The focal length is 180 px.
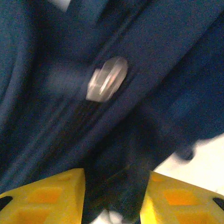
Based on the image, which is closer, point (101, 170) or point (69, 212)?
point (69, 212)

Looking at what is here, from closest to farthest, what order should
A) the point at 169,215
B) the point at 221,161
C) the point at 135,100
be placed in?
the point at 169,215 < the point at 135,100 < the point at 221,161

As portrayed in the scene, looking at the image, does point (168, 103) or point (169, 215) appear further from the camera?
point (168, 103)

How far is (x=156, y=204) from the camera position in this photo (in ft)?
0.202

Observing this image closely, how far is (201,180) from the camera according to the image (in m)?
0.122

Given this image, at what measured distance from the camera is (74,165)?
0.095 metres

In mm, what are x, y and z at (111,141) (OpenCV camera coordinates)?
(0, 15, 93)

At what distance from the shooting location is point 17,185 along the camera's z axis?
0.097 meters

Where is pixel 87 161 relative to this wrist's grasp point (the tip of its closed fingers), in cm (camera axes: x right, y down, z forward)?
(-1.2, -0.8, 0.1)

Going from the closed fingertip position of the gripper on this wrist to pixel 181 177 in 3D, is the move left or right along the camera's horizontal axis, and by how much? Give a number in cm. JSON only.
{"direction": "right", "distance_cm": 4.6}

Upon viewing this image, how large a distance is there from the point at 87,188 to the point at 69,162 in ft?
0.052

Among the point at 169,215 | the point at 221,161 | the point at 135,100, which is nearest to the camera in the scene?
the point at 169,215

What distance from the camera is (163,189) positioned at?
0.070m

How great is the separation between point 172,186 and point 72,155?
50 millimetres

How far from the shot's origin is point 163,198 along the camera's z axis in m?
0.065

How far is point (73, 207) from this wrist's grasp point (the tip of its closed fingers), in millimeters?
29

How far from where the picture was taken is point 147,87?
88 millimetres

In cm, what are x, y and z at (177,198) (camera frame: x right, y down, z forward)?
(2.5, 3.4, 7.1)

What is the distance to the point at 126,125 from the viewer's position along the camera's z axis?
0.092 m

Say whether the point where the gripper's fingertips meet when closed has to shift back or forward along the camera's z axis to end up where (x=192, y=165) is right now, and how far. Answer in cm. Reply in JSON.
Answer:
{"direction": "forward", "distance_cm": 2.6}

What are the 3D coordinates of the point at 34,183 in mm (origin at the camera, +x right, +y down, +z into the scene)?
(-31, 29, 73)

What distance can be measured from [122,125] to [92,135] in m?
0.016

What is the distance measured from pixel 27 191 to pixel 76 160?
0.101 feet

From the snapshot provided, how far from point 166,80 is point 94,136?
0.046 meters

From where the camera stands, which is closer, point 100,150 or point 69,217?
point 69,217

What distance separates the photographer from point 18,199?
6.2 cm
